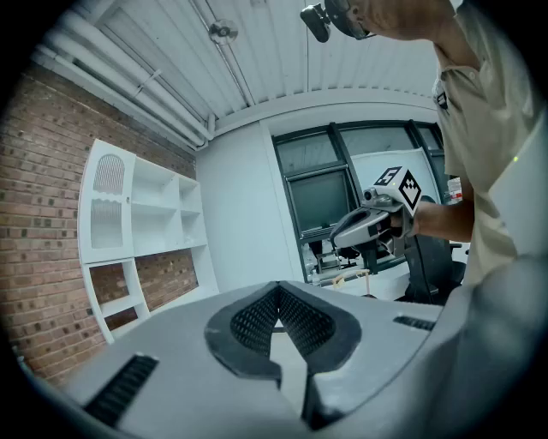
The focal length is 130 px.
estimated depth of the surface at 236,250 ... 1.47 metres
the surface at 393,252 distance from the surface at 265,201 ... 1.35 metres
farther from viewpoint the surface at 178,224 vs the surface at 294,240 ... the surface at 294,240
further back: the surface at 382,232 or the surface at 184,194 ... the surface at 184,194
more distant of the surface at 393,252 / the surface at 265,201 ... the surface at 265,201
